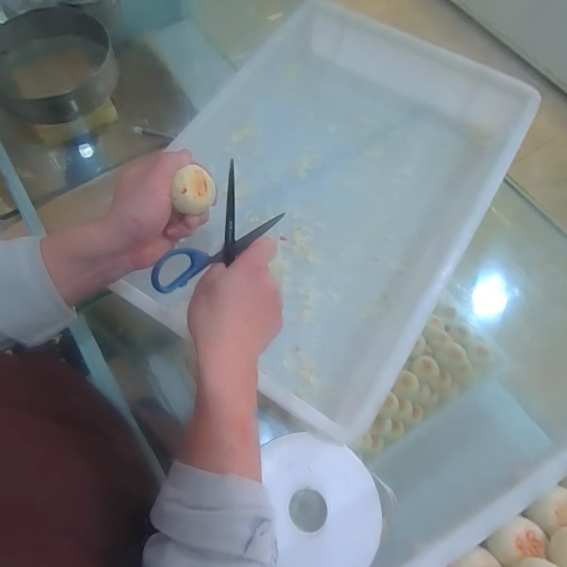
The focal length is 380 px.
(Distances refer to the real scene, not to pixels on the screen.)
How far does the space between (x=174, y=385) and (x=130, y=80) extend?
2.626 feet

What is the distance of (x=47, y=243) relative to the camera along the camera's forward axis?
323 mm

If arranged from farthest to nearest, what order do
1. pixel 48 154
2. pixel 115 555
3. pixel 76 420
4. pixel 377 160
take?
pixel 48 154 → pixel 377 160 → pixel 76 420 → pixel 115 555

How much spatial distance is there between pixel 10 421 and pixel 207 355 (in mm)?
145

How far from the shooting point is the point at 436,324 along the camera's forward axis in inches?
29.41

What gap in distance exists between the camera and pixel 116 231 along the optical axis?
0.315m

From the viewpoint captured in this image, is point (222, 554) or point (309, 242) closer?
point (222, 554)

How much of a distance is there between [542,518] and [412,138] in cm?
50.1

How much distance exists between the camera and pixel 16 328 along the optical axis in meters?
0.329

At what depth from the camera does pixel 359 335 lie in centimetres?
48.9

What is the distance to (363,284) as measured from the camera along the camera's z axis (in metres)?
0.513

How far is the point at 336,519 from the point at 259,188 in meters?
0.415

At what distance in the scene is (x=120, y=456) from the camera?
324 millimetres

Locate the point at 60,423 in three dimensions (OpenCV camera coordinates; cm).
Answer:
(-17.9, 11.2, 28.1)

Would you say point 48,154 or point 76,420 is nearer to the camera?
point 76,420

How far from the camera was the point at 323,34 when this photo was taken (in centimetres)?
63.7

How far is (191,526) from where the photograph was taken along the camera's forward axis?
260mm

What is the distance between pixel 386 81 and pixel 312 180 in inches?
8.86

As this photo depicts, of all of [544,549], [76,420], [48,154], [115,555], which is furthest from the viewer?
[48,154]

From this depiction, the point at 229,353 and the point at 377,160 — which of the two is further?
the point at 377,160

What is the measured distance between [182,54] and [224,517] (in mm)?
1291

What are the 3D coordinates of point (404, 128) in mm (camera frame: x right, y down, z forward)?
(180, -238, 621)

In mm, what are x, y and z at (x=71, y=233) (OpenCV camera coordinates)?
(-191, -45, 320)
